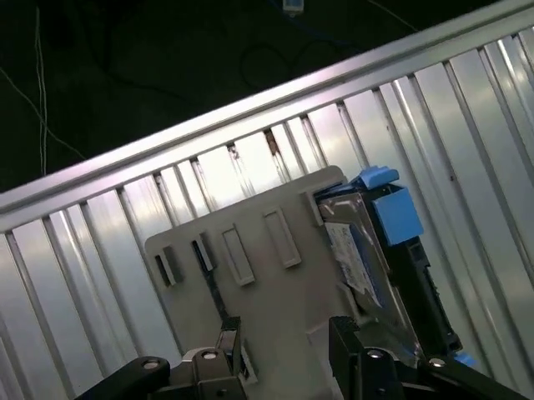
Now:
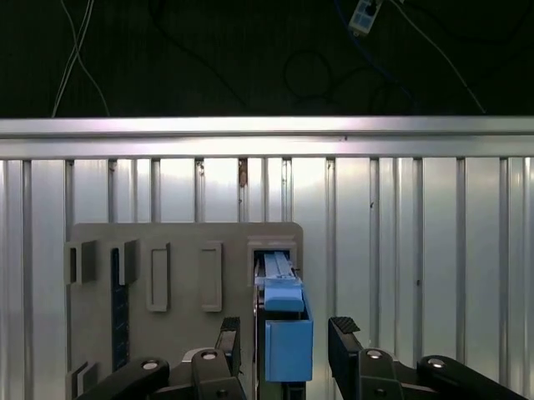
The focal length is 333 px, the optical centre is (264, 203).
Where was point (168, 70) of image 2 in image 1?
[136, 111]
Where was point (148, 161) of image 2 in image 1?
[187, 162]
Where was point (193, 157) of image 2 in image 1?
[224, 145]
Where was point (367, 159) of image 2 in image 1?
[370, 91]
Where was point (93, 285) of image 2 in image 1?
[182, 284]
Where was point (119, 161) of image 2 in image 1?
[163, 172]
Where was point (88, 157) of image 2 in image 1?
[135, 178]
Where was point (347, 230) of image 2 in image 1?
[376, 156]
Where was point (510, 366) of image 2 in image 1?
out of view
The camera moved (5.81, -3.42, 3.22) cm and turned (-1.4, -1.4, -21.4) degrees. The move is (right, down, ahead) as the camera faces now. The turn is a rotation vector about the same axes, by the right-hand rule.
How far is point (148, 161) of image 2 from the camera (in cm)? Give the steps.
Match in image 1: (187, 162)
Lens distortion: small
Without the rotation = (187, 162) rotated by (1.4, 1.4, 21.4) degrees = (217, 130)
Shift in x = 217 - 148 = 69 px
Pixels from centre = 217 - 264 = -47 px
Depth = (focal length · move right - pixels from centre · move ahead) / shift = (333 · 5.81 - (-47) · 3.22) / 69 = (1934.73 - (-151.34)) / 69 = 2086.07 / 69 = 30.2 cm
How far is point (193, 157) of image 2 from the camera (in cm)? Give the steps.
Match in image 1: (224, 145)
Lens distortion: small
Without the rotation = (224, 145) rotated by (1.4, 1.4, 21.4) degrees = (257, 128)
Shift in x = 257 - 193 = 64 px
Pixels from centre = 257 - 264 = -7 px
Depth = (focal length · move right - pixels from centre · move ahead) / shift = (333 · 5.81 - (-7) · 3.22) / 64 = (1934.73 - (-22.54)) / 64 = 1957.27 / 64 = 30.6 cm
